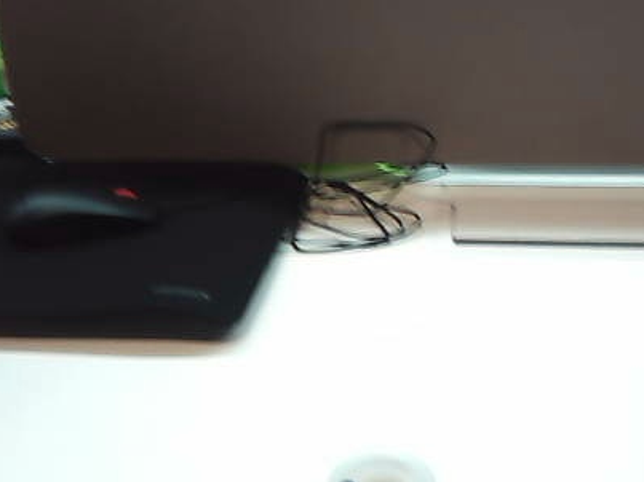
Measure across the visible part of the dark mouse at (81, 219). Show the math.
Physical size: about 4.0 cm
Opposite edges: (79, 187), (84, 241)
Size in pixels = sqrt((84 - 79)^2 + (241 - 187)^2) = 54 px
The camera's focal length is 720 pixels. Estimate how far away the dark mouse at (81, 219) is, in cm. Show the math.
Depth = focal length * physical size / size in pixels = 720 * 4.0 / 54 = 53.3 cm
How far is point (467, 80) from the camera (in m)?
0.635
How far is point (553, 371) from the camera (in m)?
0.416
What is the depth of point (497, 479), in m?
0.339
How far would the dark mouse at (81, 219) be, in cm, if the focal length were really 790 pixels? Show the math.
Depth = focal length * physical size / size in pixels = 790 * 4.0 / 54 = 58.5 cm
